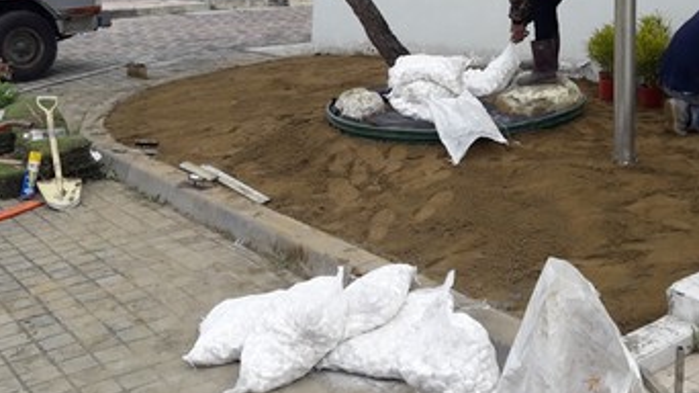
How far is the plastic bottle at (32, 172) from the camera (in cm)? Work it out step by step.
Opposite edges: (35, 150), (27, 199)
Actual span ≈ 36.2 cm
Span in pixels = sqrt((35 - 27)^2 + (199 - 150)^2) = 50 px
Focal length ≈ 860 px
Distance = focal length * actual span / span in pixels = 860 * 36.2 / 50 = 622.6 cm
